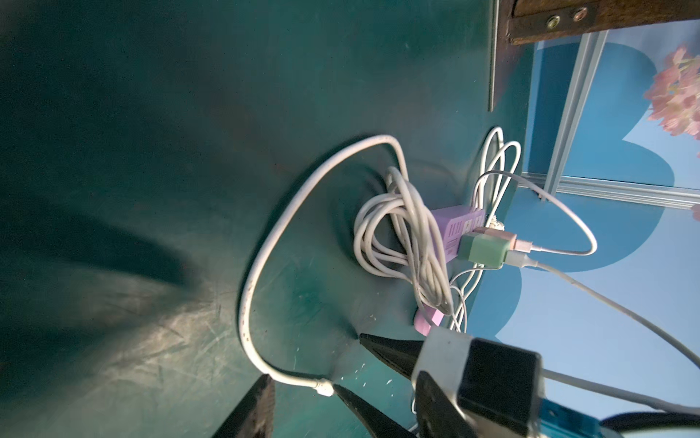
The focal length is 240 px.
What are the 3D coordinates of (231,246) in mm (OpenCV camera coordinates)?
(-50, 3, 108)

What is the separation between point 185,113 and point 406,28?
146 mm

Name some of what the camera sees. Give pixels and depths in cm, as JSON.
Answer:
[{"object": "lilac power block", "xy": [455, 224], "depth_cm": 25.3}]

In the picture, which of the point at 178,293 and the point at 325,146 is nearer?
the point at 178,293

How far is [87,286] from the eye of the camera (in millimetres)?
76

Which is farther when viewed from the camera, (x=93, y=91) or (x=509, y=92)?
(x=509, y=92)

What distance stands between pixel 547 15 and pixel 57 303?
1.408ft

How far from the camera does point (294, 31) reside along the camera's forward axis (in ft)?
0.336

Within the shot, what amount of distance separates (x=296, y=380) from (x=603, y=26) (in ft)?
1.379

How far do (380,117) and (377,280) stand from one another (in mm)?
124

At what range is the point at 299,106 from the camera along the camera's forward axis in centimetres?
11.4

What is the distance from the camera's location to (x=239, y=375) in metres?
0.131

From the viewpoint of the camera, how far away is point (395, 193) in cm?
17.3

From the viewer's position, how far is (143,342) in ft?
0.301

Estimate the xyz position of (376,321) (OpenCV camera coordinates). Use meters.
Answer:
(0.030, 0.077, 0.242)

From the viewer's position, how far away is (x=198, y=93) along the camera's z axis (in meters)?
0.084

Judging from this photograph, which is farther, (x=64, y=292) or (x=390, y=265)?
(x=390, y=265)

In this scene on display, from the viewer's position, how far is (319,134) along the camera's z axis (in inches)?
4.99
